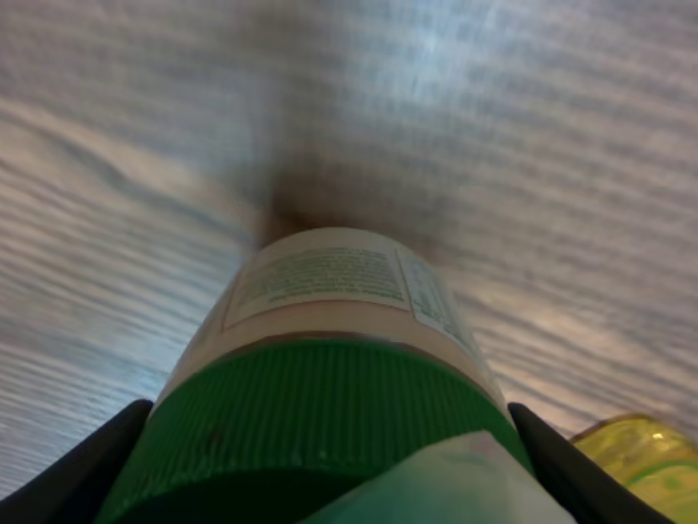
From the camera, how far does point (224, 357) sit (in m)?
0.075

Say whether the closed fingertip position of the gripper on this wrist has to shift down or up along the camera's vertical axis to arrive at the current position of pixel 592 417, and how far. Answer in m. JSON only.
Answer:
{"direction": "down", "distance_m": 0.025}

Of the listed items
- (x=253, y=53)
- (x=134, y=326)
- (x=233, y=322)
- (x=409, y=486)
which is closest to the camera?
(x=409, y=486)

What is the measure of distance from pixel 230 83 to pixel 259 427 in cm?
10.6

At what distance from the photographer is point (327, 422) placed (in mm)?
61

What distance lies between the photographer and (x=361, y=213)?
151 millimetres

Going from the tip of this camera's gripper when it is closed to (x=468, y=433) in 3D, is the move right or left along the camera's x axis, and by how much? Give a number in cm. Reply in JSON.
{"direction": "right", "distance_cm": 2.4}

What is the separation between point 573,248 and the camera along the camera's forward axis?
16.1cm

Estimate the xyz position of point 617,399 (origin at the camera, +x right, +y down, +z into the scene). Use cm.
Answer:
(10.1, 5.2, 18.3)

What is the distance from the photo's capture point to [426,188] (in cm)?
15.0

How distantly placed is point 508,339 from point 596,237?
45 millimetres

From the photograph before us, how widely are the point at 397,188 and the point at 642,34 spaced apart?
8.2 centimetres

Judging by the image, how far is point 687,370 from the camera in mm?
181

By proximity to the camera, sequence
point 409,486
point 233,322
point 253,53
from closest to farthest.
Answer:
1. point 409,486
2. point 233,322
3. point 253,53

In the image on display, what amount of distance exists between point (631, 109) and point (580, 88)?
18 millimetres

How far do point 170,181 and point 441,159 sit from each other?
0.084 m

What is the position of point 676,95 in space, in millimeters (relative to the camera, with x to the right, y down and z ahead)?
(98, -50, 146)

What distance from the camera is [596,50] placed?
0.140 metres

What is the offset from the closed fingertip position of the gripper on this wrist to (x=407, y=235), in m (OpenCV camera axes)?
(0.025, -0.043, 0.059)

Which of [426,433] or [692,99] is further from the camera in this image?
[692,99]

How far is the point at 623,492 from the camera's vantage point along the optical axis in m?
0.064

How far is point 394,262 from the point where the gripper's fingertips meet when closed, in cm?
4.1

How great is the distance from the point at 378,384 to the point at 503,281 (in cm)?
10.7

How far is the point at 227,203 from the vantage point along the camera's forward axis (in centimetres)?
14.6

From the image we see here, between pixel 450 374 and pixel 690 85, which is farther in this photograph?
pixel 690 85

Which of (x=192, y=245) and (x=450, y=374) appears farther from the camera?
(x=192, y=245)

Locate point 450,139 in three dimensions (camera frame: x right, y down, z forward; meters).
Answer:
(0.030, -0.037, 0.145)
